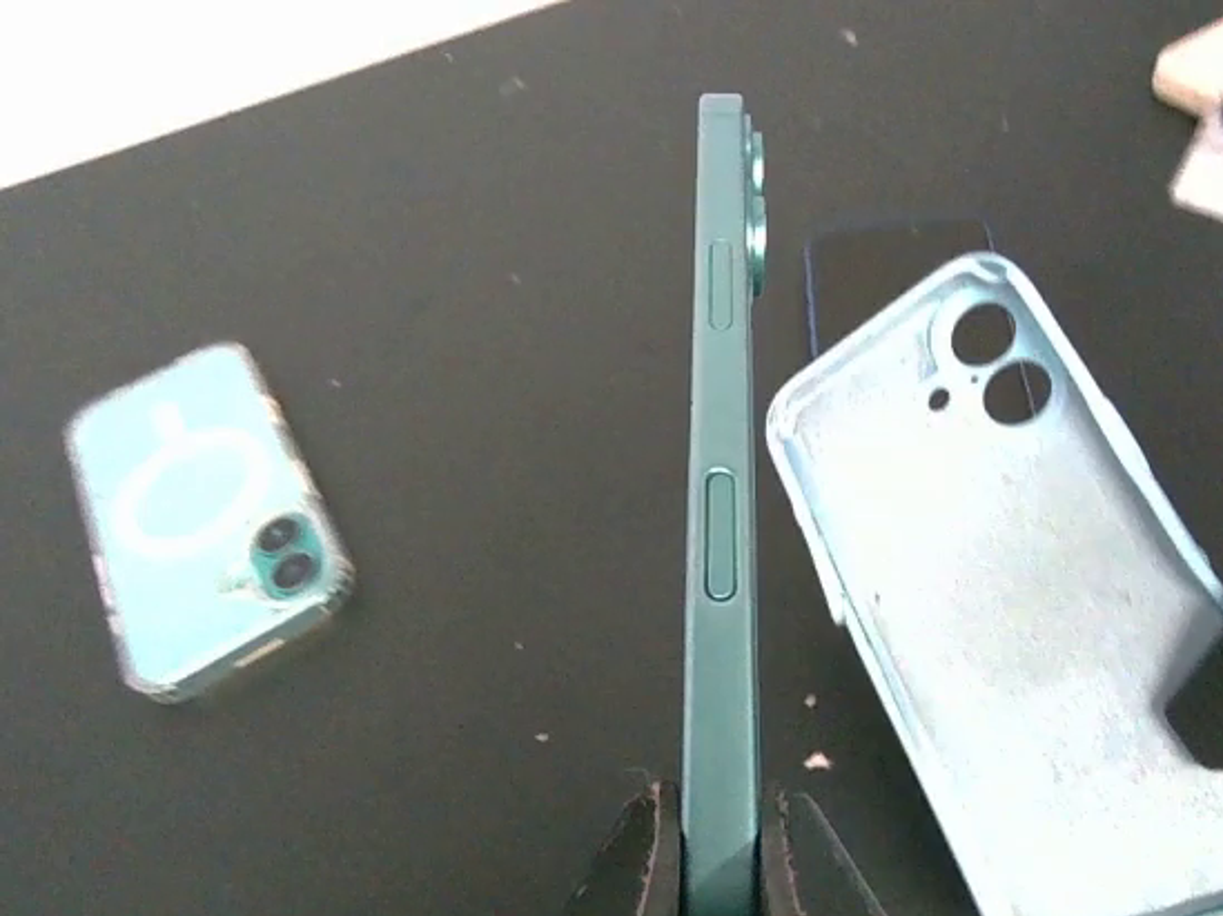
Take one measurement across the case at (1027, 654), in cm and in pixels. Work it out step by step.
Physical size ≈ 7.4 cm
Edges: (901, 738), (1194, 544)
Size in pixels = √((1194 − 901)² + (738 − 544)²) = 351 px
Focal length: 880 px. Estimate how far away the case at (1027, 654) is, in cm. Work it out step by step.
Distance from the camera = focal length × physical size / size in pixels = 880 × 7.4 / 351 = 18.6 cm
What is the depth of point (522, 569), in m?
0.287
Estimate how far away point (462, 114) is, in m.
0.451
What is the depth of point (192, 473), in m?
0.317
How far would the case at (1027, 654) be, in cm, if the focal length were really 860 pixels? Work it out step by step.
Distance from the camera = focal length × physical size / size in pixels = 860 × 7.4 / 351 = 18.1 cm
